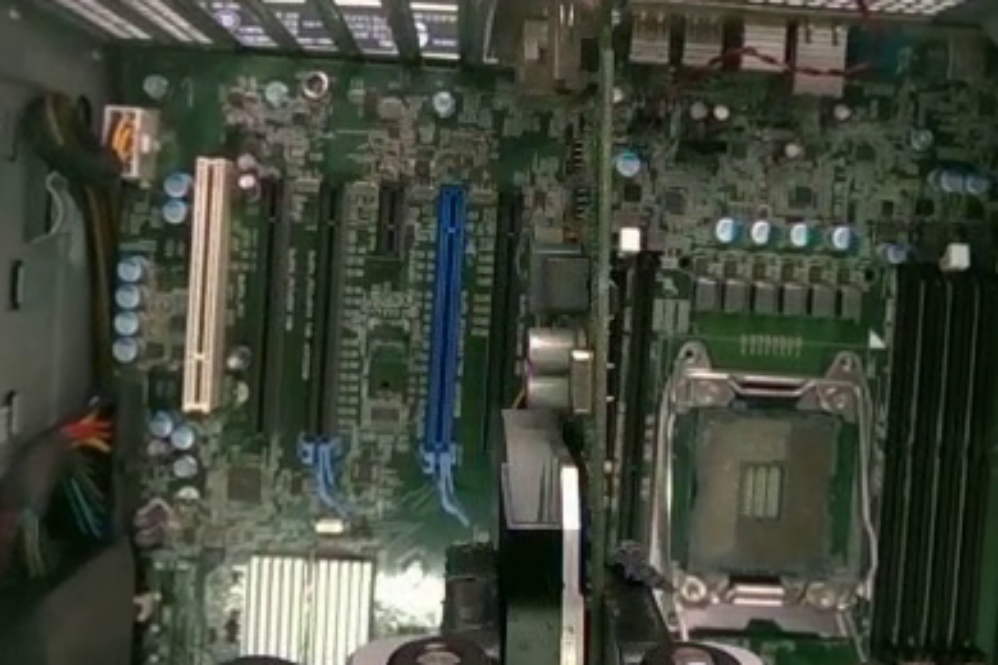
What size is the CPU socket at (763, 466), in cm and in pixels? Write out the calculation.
Actual size ≈ 8.6 cm
Opposite edges: (761, 619), (765, 373)
Size in pixels = sqrt((765 - 761)^2 + (619 - 373)^2) = 246 px
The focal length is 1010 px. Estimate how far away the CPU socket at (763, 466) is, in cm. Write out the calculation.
Depth = focal length * actual size / size in pixels = 1010 * 8.6 / 246 = 35.3 cm
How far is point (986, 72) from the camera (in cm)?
34.8
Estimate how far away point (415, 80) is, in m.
0.353
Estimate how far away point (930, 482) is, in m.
0.358
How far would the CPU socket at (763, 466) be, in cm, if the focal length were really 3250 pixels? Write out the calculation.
Depth = focal length * actual size / size in pixels = 3250 * 8.6 / 246 = 113.6 cm
